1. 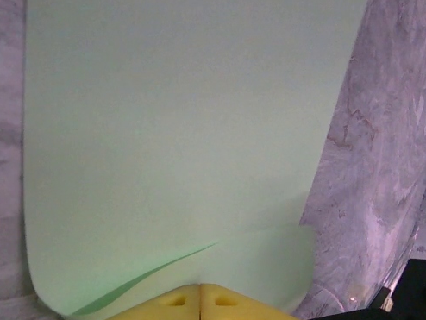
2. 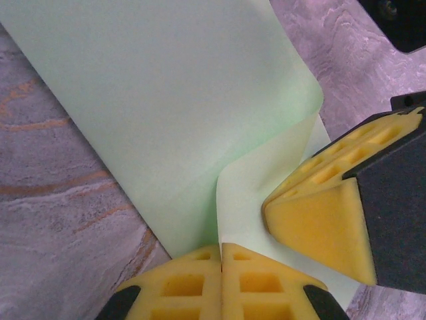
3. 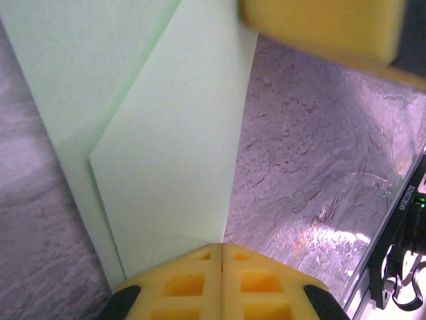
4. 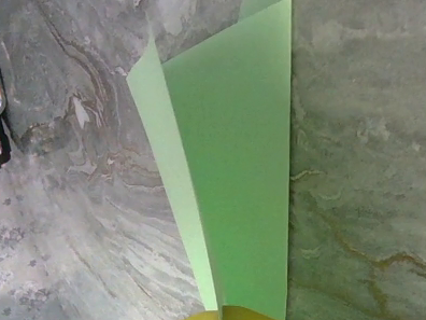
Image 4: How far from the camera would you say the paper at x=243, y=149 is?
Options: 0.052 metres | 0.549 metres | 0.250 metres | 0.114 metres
0.114 metres
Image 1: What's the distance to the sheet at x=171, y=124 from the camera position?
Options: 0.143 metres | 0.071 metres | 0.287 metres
0.071 metres
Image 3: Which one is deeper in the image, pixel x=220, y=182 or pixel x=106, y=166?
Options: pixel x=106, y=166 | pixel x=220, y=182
pixel x=220, y=182
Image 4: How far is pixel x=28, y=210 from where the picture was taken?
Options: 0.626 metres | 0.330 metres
0.626 metres
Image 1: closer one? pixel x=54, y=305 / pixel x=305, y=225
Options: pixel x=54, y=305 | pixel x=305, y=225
pixel x=54, y=305
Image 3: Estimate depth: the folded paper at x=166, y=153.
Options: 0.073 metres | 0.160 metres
0.073 metres
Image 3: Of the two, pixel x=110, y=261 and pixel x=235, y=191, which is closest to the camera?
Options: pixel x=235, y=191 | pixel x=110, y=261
pixel x=110, y=261
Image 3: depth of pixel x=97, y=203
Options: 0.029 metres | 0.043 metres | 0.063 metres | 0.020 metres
0.063 metres
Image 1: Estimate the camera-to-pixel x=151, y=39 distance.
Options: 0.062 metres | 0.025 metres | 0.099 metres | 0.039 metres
0.062 metres
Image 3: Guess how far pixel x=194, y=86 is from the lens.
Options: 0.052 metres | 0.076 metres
0.076 metres
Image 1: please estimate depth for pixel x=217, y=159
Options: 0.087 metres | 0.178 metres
0.087 metres
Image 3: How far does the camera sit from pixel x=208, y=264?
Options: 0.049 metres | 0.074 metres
0.074 metres
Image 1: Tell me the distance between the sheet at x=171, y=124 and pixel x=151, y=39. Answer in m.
0.017 metres
